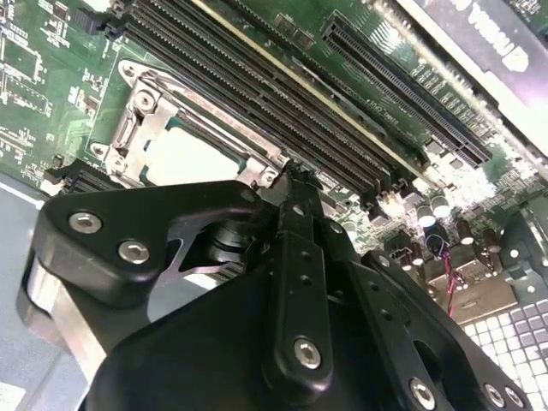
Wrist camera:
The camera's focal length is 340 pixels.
Query: I wonder if the cpu at (184, 158) is further away from the camera than point (321, 74). True or false?
Result: True.
Query: I'd like the distance from the camera to point (76, 382). (in cm)
Result: 17.7 centimetres.
Query: Roughly how far is the cpu at (184, 158) from point (499, 381) in the actual scene? (in cm)
Result: 14.9 centimetres.
